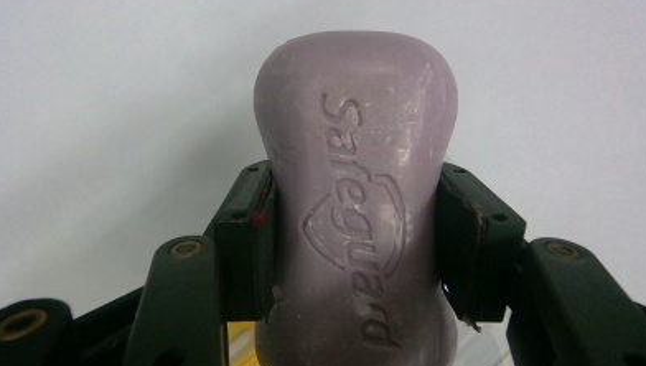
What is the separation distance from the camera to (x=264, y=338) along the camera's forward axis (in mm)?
82

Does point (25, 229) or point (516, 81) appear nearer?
point (25, 229)

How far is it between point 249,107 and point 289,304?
13.0 centimetres

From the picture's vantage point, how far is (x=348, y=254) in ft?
0.236

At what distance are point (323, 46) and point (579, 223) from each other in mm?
185

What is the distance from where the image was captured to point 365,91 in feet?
0.231

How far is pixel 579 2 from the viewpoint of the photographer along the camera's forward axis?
0.202 metres

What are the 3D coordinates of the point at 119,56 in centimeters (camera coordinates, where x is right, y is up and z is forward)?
(-10.6, 6.6, 18.3)

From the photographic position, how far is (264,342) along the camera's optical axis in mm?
82

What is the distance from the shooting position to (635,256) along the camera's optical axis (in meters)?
0.190

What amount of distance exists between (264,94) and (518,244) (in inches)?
2.33

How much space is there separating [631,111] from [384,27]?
14.5 centimetres

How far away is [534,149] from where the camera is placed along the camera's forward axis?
0.192m

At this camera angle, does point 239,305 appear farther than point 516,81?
No

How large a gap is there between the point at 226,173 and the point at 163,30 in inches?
3.29

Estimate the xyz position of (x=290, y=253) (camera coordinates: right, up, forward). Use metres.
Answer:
(-0.007, -0.015, 0.077)

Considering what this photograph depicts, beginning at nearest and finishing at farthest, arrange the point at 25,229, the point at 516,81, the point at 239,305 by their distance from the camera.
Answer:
the point at 239,305, the point at 25,229, the point at 516,81

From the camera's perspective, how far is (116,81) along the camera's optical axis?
0.597ft

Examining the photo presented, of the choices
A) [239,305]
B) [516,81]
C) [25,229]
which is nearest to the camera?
[239,305]

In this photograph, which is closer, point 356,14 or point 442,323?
point 442,323

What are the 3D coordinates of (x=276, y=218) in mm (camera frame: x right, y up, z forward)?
(-11, -8, 82)

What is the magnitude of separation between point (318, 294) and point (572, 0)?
0.231 meters

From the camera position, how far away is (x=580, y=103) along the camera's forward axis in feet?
0.645
